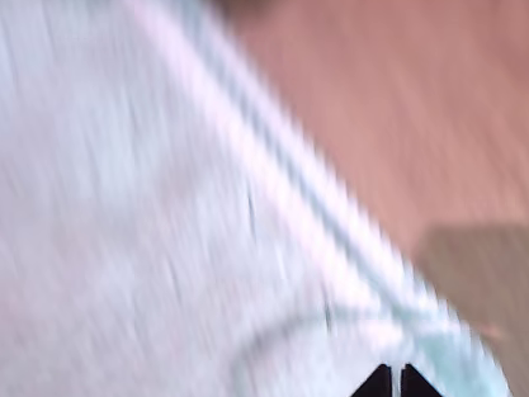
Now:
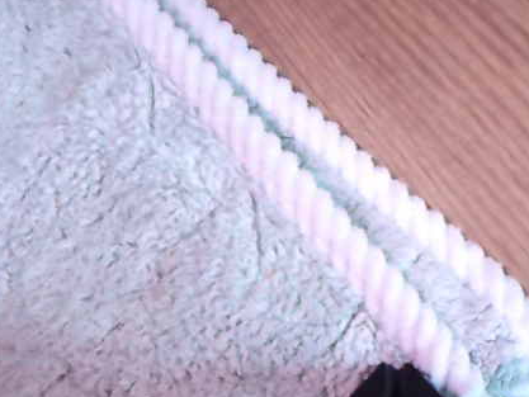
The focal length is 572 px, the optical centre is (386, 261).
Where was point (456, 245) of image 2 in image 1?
[455, 322]
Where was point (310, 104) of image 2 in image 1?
[358, 202]
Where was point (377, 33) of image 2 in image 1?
[411, 150]
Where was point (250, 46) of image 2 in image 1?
[313, 148]
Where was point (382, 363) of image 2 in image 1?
moved
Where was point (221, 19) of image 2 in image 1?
[290, 121]
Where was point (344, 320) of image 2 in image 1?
hidden
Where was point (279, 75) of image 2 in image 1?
[335, 175]
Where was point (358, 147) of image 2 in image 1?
[391, 240]
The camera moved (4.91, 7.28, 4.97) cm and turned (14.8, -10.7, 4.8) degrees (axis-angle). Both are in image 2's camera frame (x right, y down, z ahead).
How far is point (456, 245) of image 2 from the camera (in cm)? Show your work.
In image 1: (455, 322)
Lens distortion: small
With the camera's turn undone = (455, 322) rotated by (-14.8, 10.7, -4.8) degrees = (588, 474)
Disparity in y = 474 - 245 = 229 px
Pixels from centre = 474 - 261 = 213 px
Depth = (focal length * move down - pixels from centre * move ahead) / disparity = (572 * 7.28 - 213 * 4.97) / 229 = (4164.16 - 1058.61) / 229 = 3105.55 / 229 = 13.6 cm
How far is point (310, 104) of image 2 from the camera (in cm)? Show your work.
In image 1: (358, 202)
Lens distortion: small
With the camera's turn undone = (358, 202) rotated by (-14.8, 10.7, -4.8) degrees = (467, 349)
Disparity in y = 349 - 104 = 245 px
Pixels from centre = 349 - 261 = 88 px
Depth = (focal length * move down - pixels from centre * move ahead) / disparity = (572 * 7.28 - 88 * 4.97) / 245 = (4164.16 - 437.36) / 245 = 3726.8 / 245 = 15.2 cm
